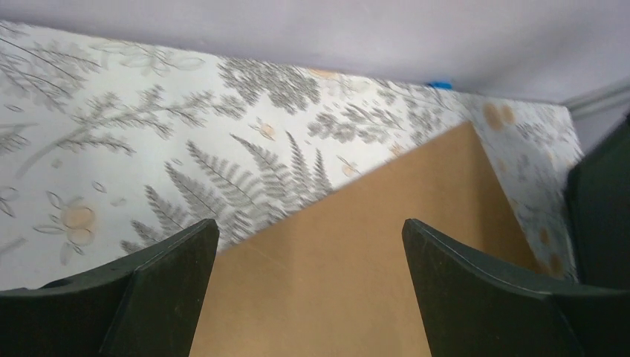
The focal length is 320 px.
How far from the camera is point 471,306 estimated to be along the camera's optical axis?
8.6 centimetres

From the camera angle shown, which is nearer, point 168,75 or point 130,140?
point 130,140

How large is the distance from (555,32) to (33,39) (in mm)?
416

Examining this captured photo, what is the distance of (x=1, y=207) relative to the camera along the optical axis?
5.87 inches

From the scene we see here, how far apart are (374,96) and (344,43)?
0.064 m

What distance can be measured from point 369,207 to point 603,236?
282 mm

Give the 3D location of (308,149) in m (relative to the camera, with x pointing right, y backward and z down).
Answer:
(-0.006, -0.248, -0.025)

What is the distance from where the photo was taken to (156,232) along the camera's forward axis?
0.180 m

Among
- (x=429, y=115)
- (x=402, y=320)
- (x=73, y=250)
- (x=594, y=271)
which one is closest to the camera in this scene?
(x=73, y=250)

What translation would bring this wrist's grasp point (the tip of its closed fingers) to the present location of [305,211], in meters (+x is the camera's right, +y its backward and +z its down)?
(-0.006, -0.083, 0.003)

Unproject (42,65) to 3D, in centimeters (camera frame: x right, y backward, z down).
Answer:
(-14.8, -17.1, -6.3)

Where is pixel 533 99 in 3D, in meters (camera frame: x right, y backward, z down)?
(0.337, -0.492, -0.129)

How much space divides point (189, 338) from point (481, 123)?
39.1 cm

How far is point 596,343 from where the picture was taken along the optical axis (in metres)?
0.052

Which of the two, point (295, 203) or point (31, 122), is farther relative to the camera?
point (295, 203)

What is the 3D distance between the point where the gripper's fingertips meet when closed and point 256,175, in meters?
0.084

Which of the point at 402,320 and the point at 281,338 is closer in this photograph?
the point at 281,338

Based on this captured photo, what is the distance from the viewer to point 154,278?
0.088 m

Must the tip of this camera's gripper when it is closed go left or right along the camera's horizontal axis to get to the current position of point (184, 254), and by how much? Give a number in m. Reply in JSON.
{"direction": "left", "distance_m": 0.043}

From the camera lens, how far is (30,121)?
0.162 m

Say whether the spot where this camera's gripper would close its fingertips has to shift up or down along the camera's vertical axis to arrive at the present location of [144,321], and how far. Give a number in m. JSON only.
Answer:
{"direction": "down", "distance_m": 0.018}

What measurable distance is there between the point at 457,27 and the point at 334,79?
0.110 metres

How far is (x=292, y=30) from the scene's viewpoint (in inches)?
8.86

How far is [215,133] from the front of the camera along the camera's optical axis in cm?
21.2

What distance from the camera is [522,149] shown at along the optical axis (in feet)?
1.401

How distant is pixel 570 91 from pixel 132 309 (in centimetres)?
66.4

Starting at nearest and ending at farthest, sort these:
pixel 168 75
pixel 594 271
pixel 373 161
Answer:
pixel 168 75 → pixel 373 161 → pixel 594 271
